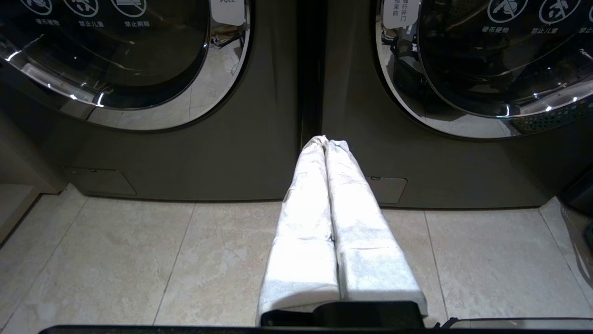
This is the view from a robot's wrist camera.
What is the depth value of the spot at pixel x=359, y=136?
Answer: The depth is 66.6 cm.
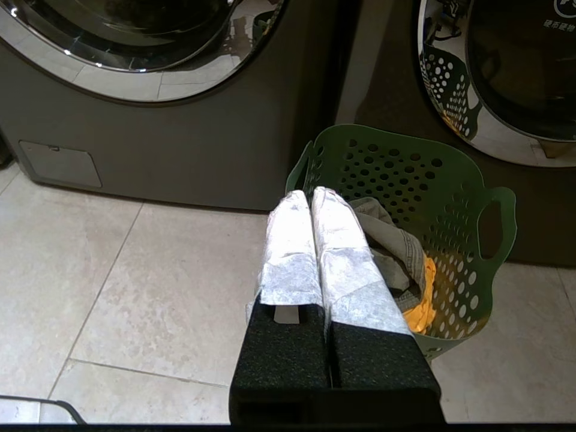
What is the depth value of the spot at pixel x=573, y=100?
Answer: The depth is 61.3 cm.
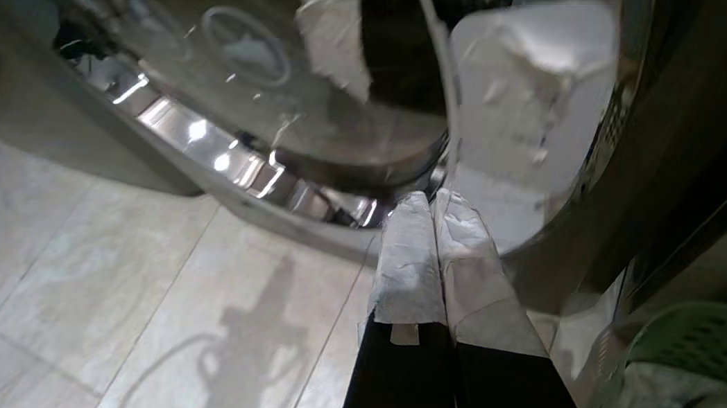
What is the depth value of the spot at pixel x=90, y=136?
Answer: The depth is 83.4 cm.
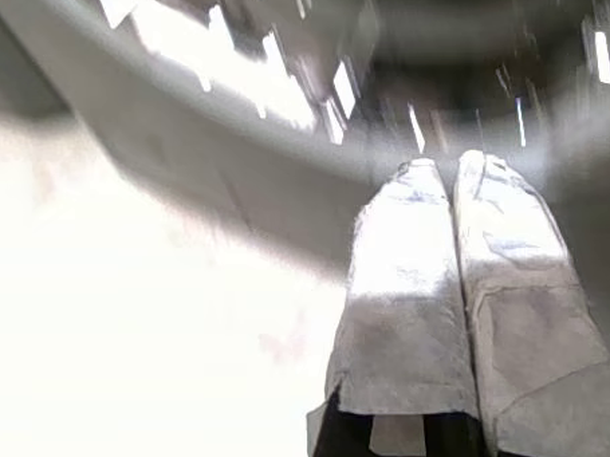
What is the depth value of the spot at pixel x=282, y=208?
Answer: The depth is 83.4 cm.
